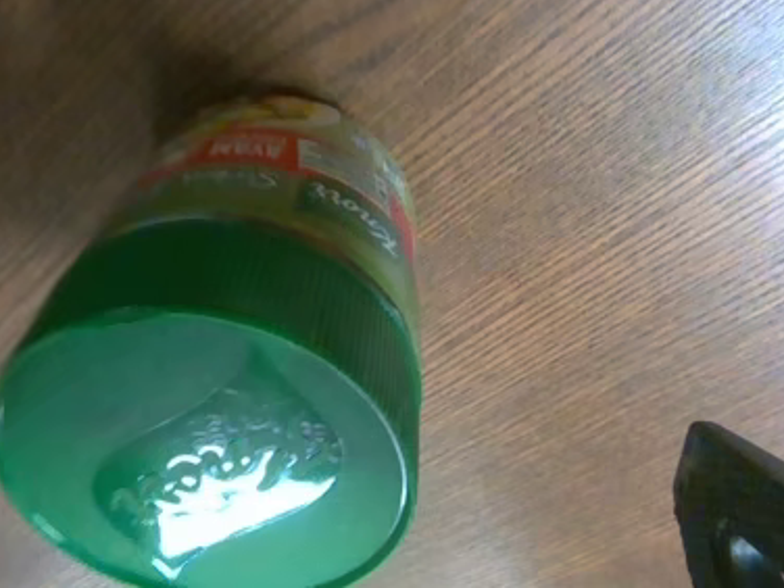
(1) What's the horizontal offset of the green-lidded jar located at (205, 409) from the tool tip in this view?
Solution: Best guess: 0.7 inches left.
